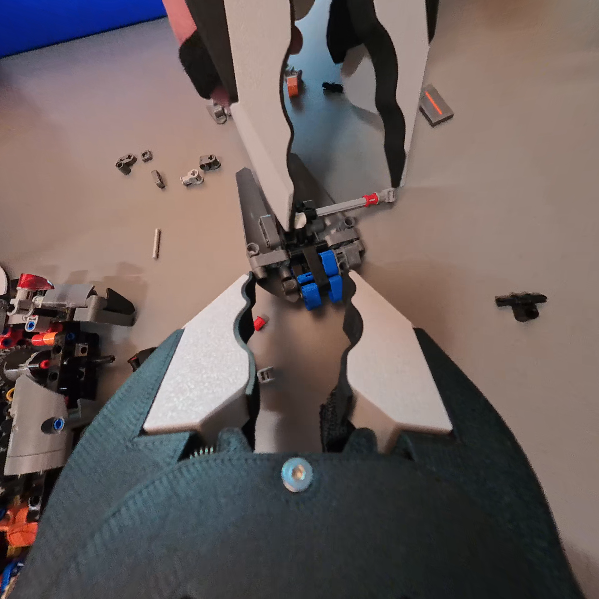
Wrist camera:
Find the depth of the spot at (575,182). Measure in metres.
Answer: I'd say 0.157m.
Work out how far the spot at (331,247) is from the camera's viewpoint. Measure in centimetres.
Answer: Around 15.6cm.
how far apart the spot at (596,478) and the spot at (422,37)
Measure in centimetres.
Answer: Around 22.8cm, point to point.
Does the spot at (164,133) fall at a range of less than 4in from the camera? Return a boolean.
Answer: false
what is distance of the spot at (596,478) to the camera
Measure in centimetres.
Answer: Maybe 12.4cm.
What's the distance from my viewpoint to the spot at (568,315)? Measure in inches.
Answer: 5.6in from the camera.
